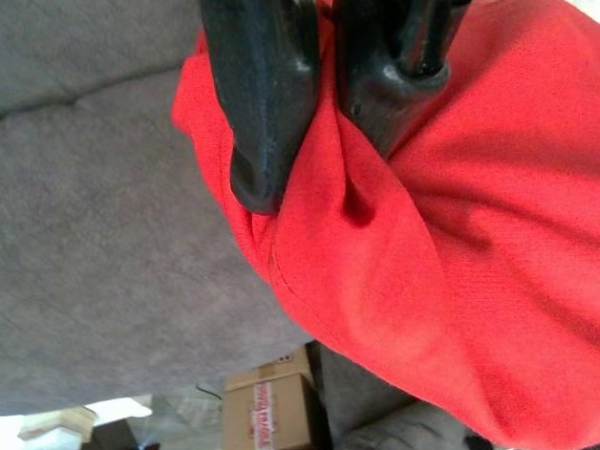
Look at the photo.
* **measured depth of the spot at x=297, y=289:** 73 millimeters.
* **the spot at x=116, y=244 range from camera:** 259 millimeters.
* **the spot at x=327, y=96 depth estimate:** 61 millimeters.
